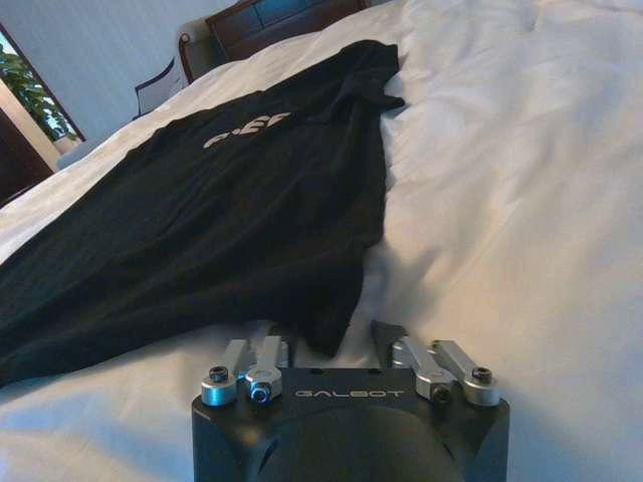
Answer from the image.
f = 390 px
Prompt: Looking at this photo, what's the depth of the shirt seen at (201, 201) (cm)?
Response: Its depth is about 41.4cm.

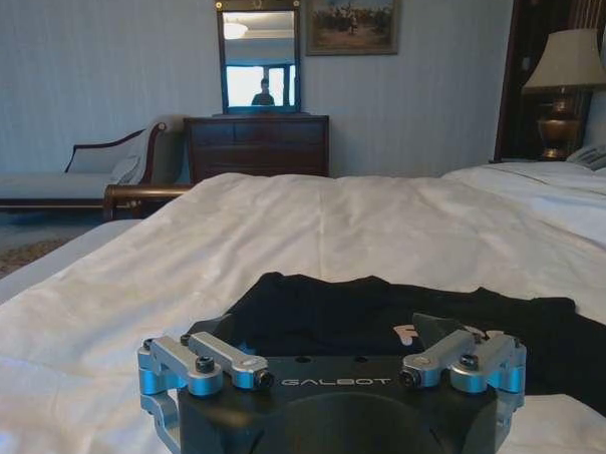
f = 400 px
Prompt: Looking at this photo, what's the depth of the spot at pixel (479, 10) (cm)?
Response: Its depth is about 337.6cm.

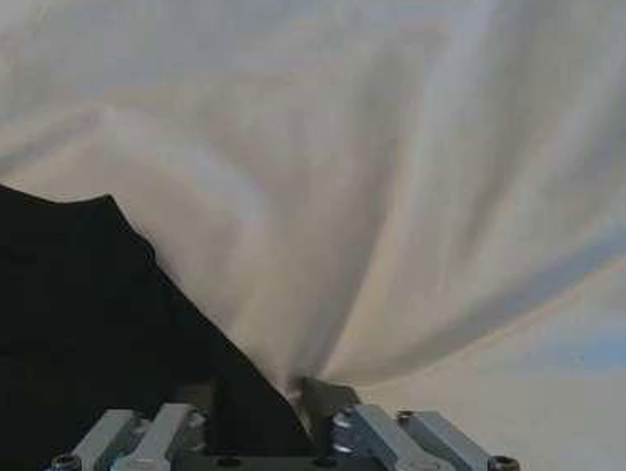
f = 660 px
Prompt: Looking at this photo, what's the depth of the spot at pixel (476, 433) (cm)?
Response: Its depth is about 17.7cm.

